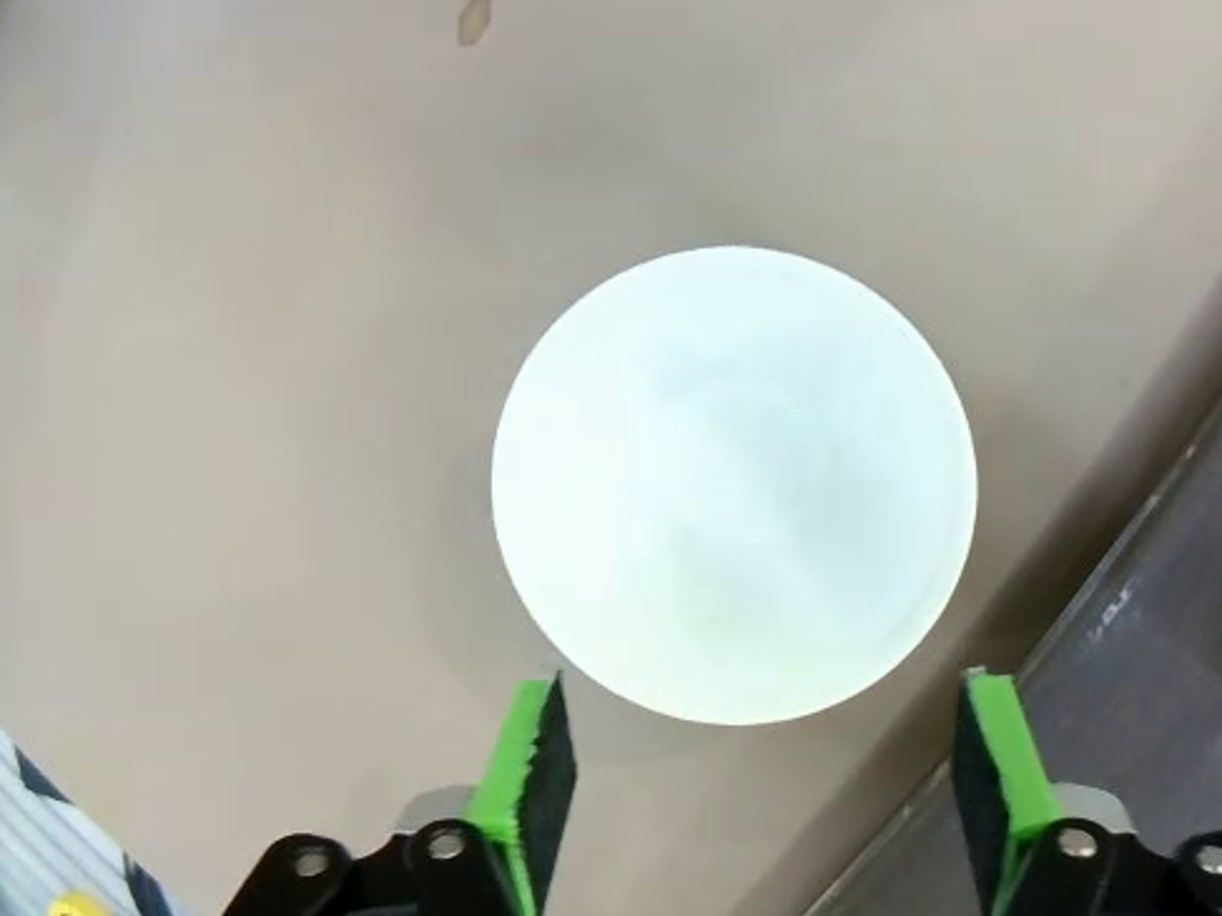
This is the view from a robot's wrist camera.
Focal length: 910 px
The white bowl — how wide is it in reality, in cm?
I'd say 10.9 centimetres.
